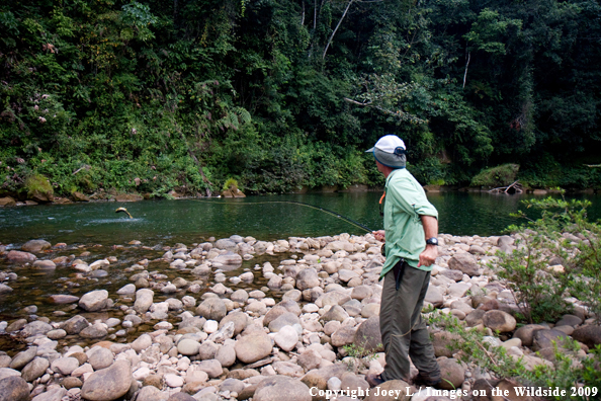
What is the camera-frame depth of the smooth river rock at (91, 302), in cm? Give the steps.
Edge pixels: (78, 301), (107, 301)
Actual size parallel to the image plane ≈ 28.9 cm
Size in pixels = 107 − 78 = 29 px
Focal length ≈ 380 px
Distance from the camera = focal length × actual size / size in pixels = 380 × 28.9 / 29 = 378.7 cm
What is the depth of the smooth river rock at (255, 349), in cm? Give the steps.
Edge pixels: (236, 356), (272, 341)
Actual size parallel to the image plane ≈ 30.5 cm
Size in pixels = √((272 − 236)² + (356 − 341)²) = 39 px
Distance from the camera = focal length × actual size / size in pixels = 380 × 30.5 / 39 = 297.2 cm
